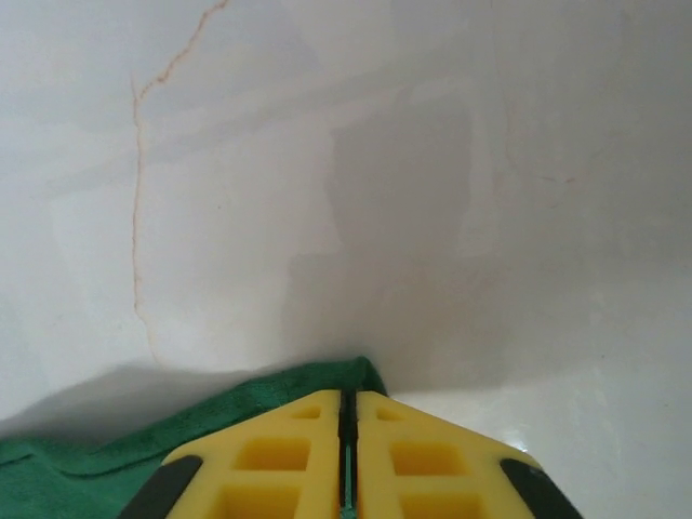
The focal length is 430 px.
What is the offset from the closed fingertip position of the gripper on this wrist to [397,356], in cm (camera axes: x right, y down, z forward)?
(1.1, -1.1, 0.6)

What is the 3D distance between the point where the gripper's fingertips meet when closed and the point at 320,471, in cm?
3.5

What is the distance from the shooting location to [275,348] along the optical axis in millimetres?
103

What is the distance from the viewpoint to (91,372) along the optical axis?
11.1 centimetres

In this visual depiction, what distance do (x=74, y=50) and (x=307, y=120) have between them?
0.178 ft

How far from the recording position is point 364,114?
8.9 centimetres

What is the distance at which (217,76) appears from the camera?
0.09 meters

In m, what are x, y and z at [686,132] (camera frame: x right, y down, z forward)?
(0.067, -0.025, 0.083)

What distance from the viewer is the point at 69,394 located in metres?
0.11

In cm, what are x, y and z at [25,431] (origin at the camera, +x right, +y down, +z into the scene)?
(-8.9, 4.8, 11.7)

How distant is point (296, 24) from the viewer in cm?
8.6

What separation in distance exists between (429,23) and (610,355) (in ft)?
0.27

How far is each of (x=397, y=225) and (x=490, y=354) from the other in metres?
0.04

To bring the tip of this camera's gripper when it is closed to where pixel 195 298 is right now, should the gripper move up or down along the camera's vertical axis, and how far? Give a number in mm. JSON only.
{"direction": "up", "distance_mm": 24}

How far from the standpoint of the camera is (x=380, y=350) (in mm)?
100

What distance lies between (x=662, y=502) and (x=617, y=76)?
0.322ft

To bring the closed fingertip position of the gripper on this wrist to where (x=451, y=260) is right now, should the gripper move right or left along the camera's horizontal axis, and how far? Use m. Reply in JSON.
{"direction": "right", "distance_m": 0.022}

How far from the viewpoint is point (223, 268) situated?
100mm

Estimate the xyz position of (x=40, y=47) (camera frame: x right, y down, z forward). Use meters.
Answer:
(-0.067, -0.047, 0.093)

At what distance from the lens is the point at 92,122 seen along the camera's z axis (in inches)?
3.77

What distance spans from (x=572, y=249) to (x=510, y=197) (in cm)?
1.7

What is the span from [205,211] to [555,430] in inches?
3.81
